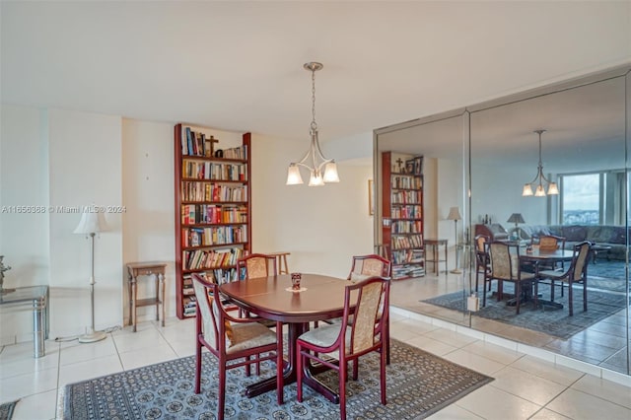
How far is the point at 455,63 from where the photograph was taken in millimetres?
2732

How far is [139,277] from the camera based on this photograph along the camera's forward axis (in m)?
4.36

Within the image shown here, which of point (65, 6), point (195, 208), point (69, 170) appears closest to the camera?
point (65, 6)

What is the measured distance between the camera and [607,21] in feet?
7.00

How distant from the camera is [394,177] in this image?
4.94 metres

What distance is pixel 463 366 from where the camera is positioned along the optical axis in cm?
310

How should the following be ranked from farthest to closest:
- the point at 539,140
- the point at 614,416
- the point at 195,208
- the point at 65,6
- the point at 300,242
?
1. the point at 300,242
2. the point at 195,208
3. the point at 539,140
4. the point at 614,416
5. the point at 65,6

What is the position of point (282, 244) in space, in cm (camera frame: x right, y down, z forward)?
(-53, 54, 555)

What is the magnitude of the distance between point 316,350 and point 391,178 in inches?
123

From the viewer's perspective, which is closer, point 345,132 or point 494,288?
point 494,288

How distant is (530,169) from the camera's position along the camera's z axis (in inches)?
134

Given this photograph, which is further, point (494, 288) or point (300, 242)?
point (300, 242)

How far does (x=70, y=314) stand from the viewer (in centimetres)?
390

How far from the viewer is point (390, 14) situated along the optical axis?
2041mm

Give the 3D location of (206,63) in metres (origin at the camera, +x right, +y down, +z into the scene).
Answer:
(-0.84, -1.13, 2.69)

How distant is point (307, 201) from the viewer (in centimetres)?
584

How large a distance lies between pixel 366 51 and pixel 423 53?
0.43 metres

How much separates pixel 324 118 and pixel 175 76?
77.1 inches

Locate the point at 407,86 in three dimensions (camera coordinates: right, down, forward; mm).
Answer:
(858, -1151, 3240)

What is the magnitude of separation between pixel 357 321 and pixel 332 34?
1.89 m

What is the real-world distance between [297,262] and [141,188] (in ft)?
8.41

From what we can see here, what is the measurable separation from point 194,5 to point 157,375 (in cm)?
281

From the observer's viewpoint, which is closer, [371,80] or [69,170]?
[371,80]
